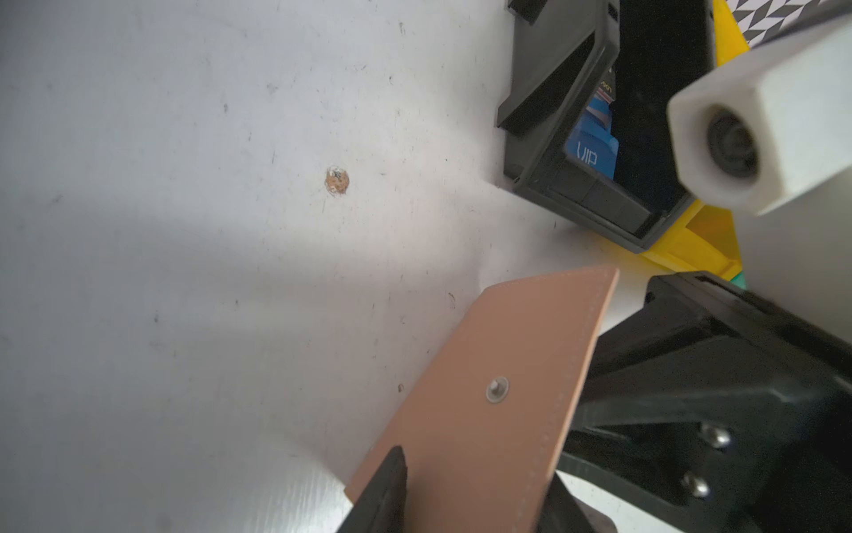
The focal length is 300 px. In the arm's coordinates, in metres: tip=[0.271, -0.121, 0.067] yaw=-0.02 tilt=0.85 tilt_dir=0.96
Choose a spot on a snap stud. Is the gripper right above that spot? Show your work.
Snap stud: pixel (497, 392)
Going straight down, the gripper lands at: (449, 452)
Error right in the image ≈ 0.014 m
Error up in the image ≈ 0.017 m
Image right, in the arm's axes = (cos(yaw), sin(yaw)) = (cos(-0.02), sin(-0.02)) = (1.000, -0.020)
Image up, in the arm's axes = (-sin(yaw), cos(yaw)) = (0.020, 1.000)
Move = error right * image right + error up * image up = 0.014 * (1.000, -0.020) + 0.017 * (0.020, 1.000) = (0.014, 0.017) m
Goal = tip + move = (0.271, -0.121) + (0.014, 0.017) = (0.285, -0.104) m
Distance to move = sqrt(0.014^2 + 0.017^2) = 0.022 m
Lined up (within 0.02 m)? 0.022 >= 0.02, so no
